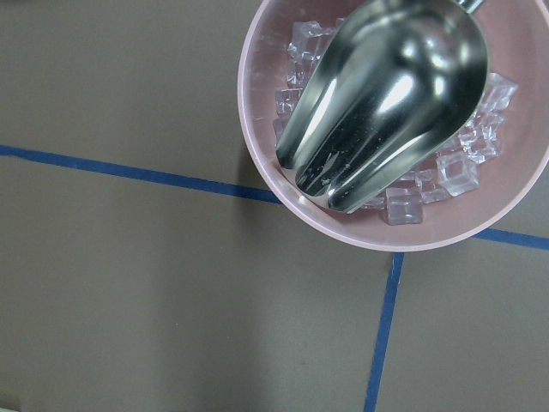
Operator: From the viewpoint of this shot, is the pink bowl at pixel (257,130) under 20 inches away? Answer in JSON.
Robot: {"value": true}
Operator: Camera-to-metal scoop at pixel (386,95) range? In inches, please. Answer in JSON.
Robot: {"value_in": 10.4}
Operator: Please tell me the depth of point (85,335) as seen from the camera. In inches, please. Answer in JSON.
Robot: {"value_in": 13.9}
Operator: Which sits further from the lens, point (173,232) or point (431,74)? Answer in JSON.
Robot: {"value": "point (173,232)"}
